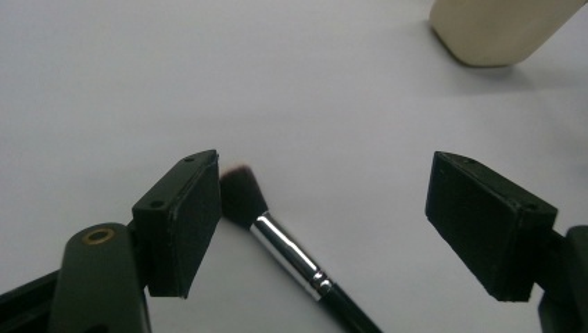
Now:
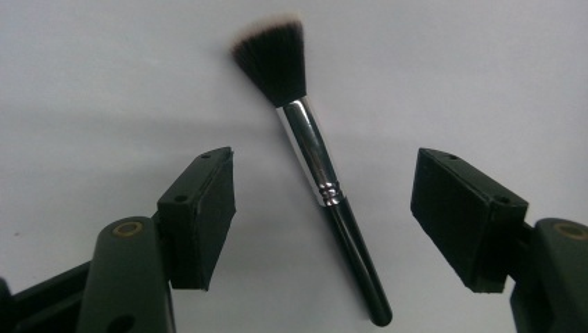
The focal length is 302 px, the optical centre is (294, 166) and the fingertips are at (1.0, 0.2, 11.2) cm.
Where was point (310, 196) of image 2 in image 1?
[304, 295]
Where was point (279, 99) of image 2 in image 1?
[249, 219]
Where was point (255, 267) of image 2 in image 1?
out of view
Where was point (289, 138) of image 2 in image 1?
[270, 251]
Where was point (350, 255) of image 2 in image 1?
out of view
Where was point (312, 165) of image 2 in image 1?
[298, 268]
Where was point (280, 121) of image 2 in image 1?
[257, 238]
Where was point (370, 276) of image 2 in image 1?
out of view
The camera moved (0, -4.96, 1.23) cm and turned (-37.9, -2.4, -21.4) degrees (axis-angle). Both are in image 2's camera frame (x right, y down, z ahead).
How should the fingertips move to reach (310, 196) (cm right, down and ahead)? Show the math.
Same point in image 1: (304, 295)
Lens distortion: small
With the camera's turn undone = (304, 295) rotated by (37.9, 2.4, 21.4) degrees = (308, 88)
Shift in y = 88 - 196 = -108 px
Pixels from centre = 88 - 166 = -78 px
Depth = (focal length · move down - pixels from centre · move ahead) / shift = (302 · (-4.96) - (-78) · 1.23) / (-108) = (-1497.92 - (-95.94)) / (-108) = -1401.98 / (-108) = 13.0 cm
Right of the camera = (x - centre x) · depth / focal length = (310 - 294) · 13.0 / 302 = 0.7 cm
Down from the camera = (y - centre y) · depth / focal length = (196 - 166) · 13.0 / 302 = 1.3 cm
Offset = (right, down, depth) - fingertips = (0.7, 1.3, 13.0) - (1.0, 0.2, 11.2) = (-0.3, 1.1, 1.8) cm
If I closed now, would that point be between the fingertips? maybe
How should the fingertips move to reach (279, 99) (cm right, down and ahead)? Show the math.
Same point in image 1: (249, 219)
Lens distortion: small
With the camera's turn undone = (249, 219) rotated by (37.9, 2.4, 21.4) degrees = (280, -10)
Shift in y = -10 - 99 = -109 px
Pixels from centre = -10 - 166 = -176 px
Depth = (focal length · move down - pixels from centre · move ahead) / shift = (302 · (-4.96) - (-176) · 1.23) / (-109) = (-1497.92 - (-216.48)) / (-109) = -1281.44 / (-109) = 11.8 cm
Right of the camera = (x - centre x) · depth / focal length = (279 - 294) · 11.8 / 302 = -0.6 cm
Down from the camera = (y - centre y) · depth / focal length = (99 - 166) · 11.8 / 302 = -2.6 cm
Offset = (right, down, depth) - fingertips = (-0.6, -2.6, 11.8) - (1.0, 0.2, 11.2) = (-1.6, -2.8, 0.6) cm
If I closed now, would that point be between the fingertips? no
